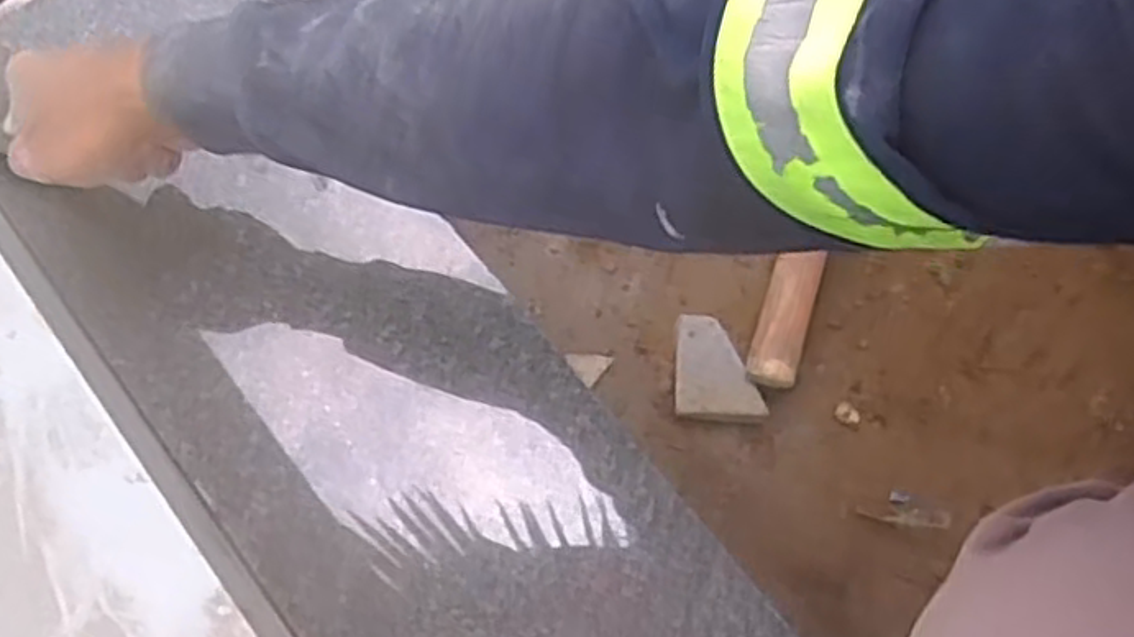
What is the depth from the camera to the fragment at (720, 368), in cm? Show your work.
Edges: (713, 317), (713, 422)
Actual span across the line of sight ≈ 7.0 cm
Span in the image = 422 - 317 = 105 px
Focal length ≈ 970 px
Distance = focal length · actual span / span in the image = 970 · 7.0 / 105 = 64.7 cm
